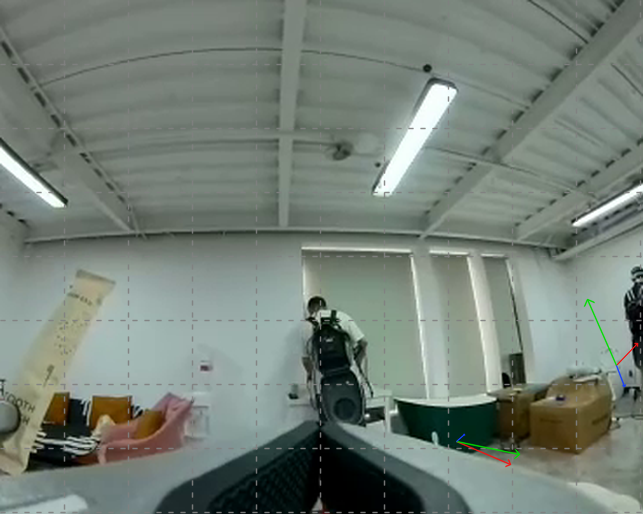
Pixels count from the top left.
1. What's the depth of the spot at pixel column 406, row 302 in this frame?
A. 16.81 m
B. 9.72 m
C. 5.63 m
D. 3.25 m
D
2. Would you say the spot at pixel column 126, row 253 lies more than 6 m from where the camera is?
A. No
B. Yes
A
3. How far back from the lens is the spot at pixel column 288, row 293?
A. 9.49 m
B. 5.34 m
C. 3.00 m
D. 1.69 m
C
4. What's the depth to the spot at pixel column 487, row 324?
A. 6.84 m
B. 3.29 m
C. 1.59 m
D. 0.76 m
B
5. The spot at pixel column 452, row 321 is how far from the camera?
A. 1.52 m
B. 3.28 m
B
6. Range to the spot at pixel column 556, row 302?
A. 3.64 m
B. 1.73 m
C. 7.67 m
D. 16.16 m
A
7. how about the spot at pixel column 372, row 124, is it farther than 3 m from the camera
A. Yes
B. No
B
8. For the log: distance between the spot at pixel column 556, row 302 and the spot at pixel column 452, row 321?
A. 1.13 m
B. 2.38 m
B
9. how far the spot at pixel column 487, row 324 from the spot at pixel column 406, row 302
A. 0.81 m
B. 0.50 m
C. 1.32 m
C
